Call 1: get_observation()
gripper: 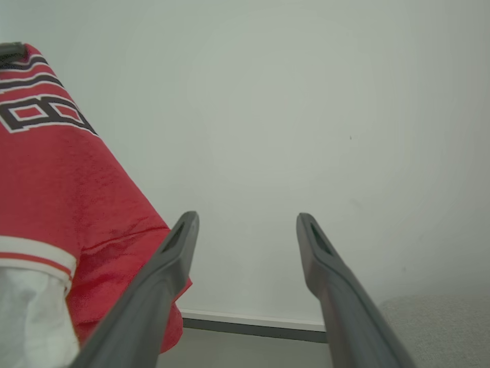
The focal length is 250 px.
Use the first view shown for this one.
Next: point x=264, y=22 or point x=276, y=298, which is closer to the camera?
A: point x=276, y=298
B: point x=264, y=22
B

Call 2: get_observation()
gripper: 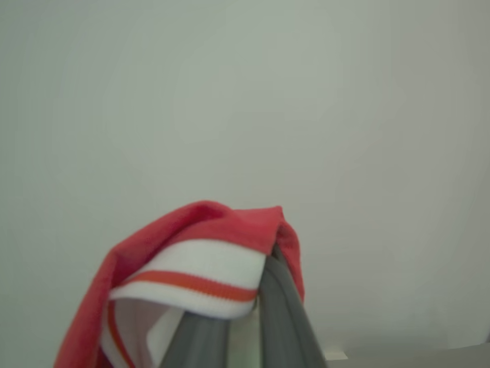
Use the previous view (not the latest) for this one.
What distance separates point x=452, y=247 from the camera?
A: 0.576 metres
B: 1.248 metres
A

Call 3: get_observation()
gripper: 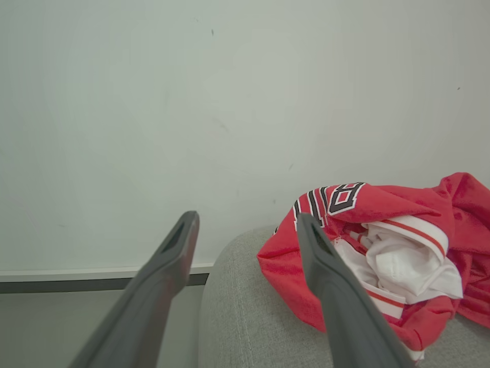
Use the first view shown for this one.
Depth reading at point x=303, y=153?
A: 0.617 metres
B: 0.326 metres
A

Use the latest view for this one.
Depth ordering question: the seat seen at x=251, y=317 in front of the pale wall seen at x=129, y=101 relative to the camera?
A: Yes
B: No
A

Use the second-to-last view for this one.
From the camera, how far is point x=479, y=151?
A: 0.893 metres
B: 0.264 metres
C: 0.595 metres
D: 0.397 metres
C

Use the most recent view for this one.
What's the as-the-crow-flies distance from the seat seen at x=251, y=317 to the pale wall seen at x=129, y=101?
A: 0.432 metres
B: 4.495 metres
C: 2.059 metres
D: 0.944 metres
A

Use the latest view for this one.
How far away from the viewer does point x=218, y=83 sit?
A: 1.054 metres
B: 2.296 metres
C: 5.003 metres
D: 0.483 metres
D

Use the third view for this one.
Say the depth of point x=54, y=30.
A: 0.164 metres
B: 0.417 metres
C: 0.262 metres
B

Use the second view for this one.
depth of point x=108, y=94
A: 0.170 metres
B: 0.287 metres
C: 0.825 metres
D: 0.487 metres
D

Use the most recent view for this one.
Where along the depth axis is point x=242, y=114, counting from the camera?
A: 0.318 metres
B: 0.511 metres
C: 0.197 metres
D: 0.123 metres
B

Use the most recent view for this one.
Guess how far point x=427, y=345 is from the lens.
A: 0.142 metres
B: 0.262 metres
A

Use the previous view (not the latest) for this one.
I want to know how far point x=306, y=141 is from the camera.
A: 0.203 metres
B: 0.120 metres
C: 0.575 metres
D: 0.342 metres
C

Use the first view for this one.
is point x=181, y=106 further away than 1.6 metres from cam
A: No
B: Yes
A

